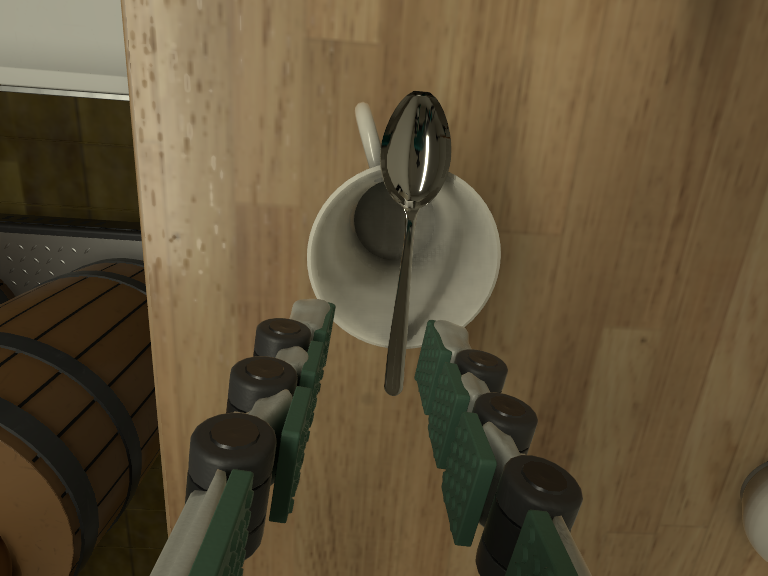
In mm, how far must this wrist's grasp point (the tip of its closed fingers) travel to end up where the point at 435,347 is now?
19

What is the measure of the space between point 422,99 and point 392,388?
13.2 cm

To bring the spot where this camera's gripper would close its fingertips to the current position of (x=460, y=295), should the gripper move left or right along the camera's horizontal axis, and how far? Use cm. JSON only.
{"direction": "right", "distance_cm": 4.0}

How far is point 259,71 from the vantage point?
0.28 meters

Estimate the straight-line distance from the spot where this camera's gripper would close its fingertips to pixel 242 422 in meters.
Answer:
0.06

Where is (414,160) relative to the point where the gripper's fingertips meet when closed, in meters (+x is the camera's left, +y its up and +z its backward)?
(-0.015, 0.077, -0.058)

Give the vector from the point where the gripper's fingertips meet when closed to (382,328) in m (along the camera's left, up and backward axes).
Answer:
(-0.001, 0.004, -0.095)

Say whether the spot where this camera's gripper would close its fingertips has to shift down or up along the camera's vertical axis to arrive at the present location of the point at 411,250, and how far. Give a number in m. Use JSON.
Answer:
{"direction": "up", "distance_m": 0.040}

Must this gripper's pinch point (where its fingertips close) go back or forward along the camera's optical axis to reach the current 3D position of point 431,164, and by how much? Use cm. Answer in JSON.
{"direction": "forward", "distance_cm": 5.7}

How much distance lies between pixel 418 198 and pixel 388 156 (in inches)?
0.83

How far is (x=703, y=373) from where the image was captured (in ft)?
1.17

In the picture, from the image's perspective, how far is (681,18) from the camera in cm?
28.1

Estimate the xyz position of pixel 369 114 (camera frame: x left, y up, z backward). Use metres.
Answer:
(0.007, 0.078, -0.223)

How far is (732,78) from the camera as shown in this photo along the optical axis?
0.960 ft

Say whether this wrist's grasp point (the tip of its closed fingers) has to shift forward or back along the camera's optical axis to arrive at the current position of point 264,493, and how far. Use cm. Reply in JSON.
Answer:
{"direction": "back", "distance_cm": 5.8}

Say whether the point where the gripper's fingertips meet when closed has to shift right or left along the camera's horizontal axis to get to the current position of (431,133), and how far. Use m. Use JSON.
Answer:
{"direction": "right", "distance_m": 0.021}

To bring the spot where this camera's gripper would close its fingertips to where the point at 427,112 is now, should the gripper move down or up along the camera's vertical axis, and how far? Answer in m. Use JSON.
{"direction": "up", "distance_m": 0.094}

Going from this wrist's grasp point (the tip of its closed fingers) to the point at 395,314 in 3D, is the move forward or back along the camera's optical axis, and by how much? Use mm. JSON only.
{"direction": "forward", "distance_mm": 76}

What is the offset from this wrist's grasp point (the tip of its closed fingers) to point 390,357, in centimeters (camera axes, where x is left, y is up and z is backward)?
(-0.5, -0.9, -8.8)

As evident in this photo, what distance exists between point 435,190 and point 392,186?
1.8cm
